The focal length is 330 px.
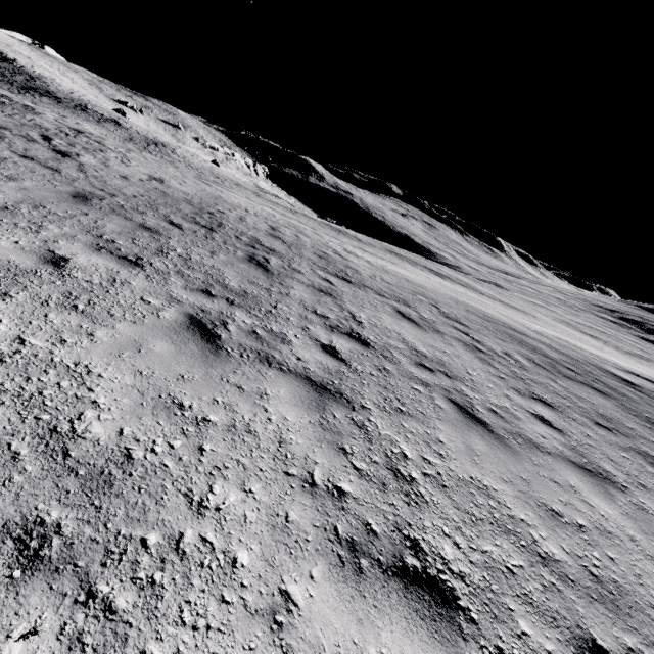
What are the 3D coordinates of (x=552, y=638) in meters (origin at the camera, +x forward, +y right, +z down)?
(2.29, 1.58, 2.18)

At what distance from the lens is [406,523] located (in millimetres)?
2711

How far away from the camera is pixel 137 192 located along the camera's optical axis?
9.73m

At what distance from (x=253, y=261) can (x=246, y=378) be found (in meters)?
4.97

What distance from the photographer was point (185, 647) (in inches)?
61.1

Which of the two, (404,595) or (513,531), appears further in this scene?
(513,531)

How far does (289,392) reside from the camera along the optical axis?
12.4ft

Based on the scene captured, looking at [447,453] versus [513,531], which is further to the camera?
[447,453]

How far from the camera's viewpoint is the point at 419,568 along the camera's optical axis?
94.0 inches

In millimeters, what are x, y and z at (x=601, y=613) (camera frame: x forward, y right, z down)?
(2635, 2211, 2310)

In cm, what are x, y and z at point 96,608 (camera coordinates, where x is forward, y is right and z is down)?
(156, -110, 134)

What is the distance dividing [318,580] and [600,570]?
9.47 feet

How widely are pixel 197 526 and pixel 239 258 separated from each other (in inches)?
260

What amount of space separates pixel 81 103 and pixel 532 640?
297 ft

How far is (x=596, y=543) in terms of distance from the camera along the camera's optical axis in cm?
339

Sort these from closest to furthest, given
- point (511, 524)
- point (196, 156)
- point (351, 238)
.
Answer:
point (511, 524) → point (351, 238) → point (196, 156)

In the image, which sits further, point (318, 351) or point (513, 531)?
point (318, 351)

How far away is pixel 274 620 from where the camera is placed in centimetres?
178

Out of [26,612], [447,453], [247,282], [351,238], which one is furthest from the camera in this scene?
[351,238]

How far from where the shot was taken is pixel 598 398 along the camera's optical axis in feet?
28.0

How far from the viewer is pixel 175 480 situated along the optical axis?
90.2 inches

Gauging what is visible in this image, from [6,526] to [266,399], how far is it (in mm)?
2084

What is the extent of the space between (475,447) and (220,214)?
10.8 m
